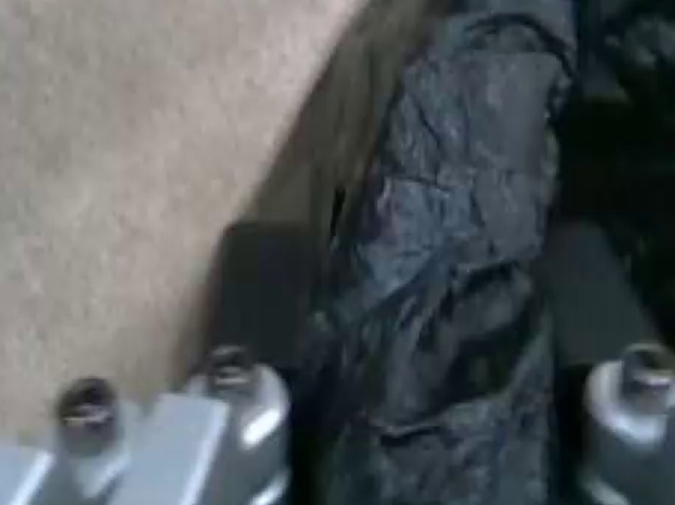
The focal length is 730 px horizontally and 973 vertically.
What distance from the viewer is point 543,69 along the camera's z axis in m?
0.124

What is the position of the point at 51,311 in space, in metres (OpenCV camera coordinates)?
(-0.125, 0.019, 0.319)

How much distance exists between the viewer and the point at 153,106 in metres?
0.376

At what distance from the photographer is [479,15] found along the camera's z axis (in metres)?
0.122

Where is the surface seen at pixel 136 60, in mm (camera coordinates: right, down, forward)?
(-105, -76, 377)

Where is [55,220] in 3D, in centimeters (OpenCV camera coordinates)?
(-12.9, -1.1, 33.1)

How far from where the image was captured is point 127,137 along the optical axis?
1.191 feet

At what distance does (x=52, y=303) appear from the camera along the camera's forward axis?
32.1 cm

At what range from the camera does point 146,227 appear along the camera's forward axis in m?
0.355

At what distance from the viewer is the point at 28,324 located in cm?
31.2

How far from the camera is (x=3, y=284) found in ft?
1.022

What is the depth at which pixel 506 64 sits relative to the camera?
12.2cm
